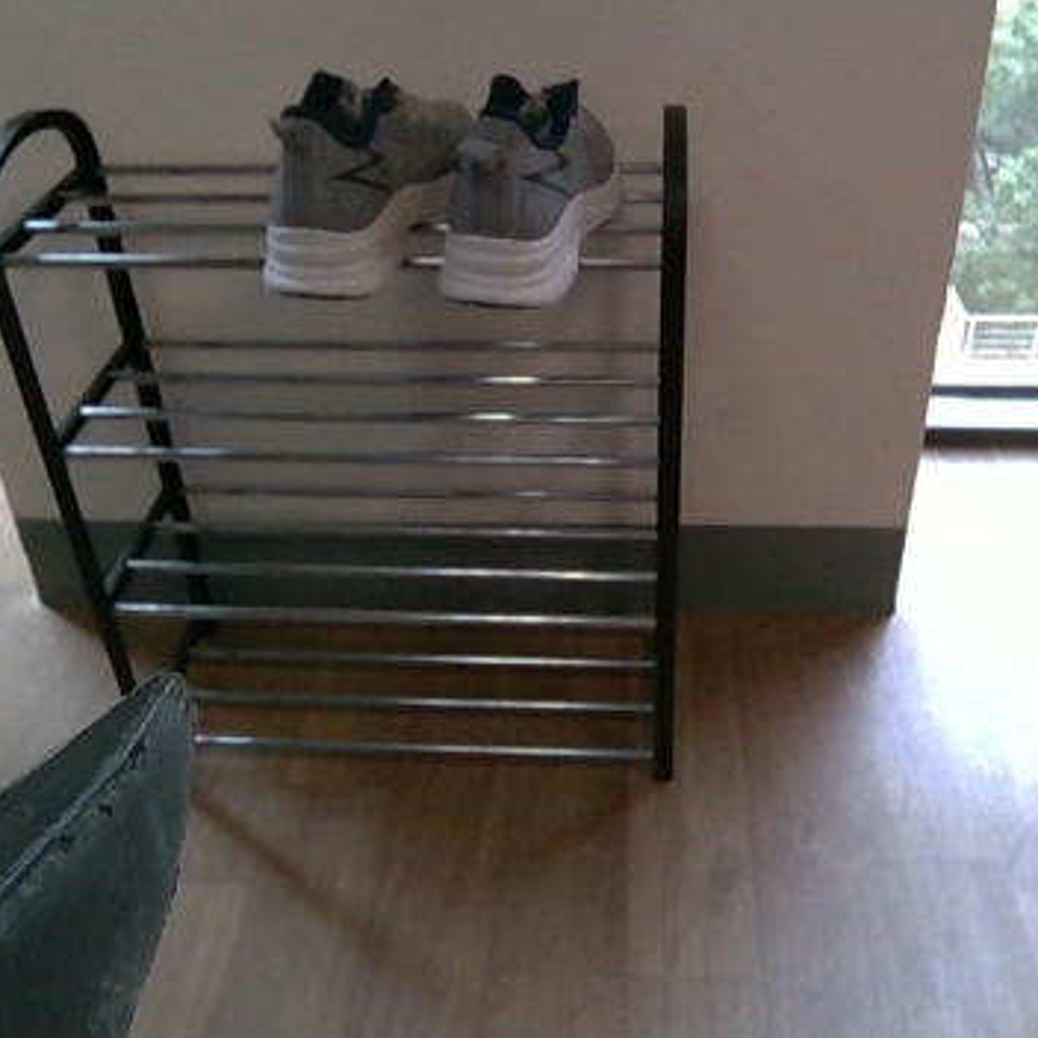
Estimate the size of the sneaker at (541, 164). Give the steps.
Actual span ≈ 14.6 cm
Opposite edges: (519, 303), (555, 85)
Apparent span = sqrt((555 - 519)^2 + (303 - 85)^2) = 221 px
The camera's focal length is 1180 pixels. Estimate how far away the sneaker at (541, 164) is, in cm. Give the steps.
Distance from the camera = focal length * actual span / apparent span = 1180 * 14.6 / 221 = 78.0 cm
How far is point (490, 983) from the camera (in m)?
0.861
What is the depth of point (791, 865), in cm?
94.5
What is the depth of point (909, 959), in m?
0.880
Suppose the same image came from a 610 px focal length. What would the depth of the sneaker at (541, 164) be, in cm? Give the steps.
Distance from the camera = focal length * actual span / apparent span = 610 * 14.6 / 221 = 40.3 cm
